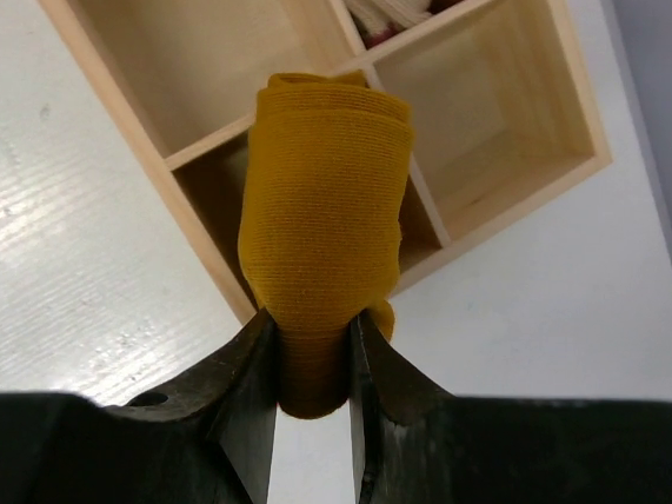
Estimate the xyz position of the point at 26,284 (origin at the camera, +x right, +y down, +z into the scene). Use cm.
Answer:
(-12.9, 1.3, 18.9)

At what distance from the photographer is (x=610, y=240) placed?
0.874ft

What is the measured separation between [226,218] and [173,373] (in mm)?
77

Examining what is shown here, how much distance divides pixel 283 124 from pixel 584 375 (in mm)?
254

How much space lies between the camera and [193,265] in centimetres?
20.6

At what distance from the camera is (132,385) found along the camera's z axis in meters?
0.208

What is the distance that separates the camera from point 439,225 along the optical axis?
0.185m

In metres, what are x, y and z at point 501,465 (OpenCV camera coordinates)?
(0.011, 0.014, 0.031)

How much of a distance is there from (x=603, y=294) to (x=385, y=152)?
0.705 feet

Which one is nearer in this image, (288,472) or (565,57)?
(565,57)

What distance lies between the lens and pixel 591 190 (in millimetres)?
256

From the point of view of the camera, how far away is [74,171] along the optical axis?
0.186 meters

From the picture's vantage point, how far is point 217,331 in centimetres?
21.4

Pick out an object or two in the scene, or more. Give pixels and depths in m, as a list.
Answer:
- mustard-orange sock [323,203]: 0.117 m
- light wooden divided box [581,85]: 0.187 m

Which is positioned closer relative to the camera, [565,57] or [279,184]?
[279,184]

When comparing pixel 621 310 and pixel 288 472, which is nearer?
pixel 288 472

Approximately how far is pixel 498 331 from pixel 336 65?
0.549ft

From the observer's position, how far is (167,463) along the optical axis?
0.165 ft
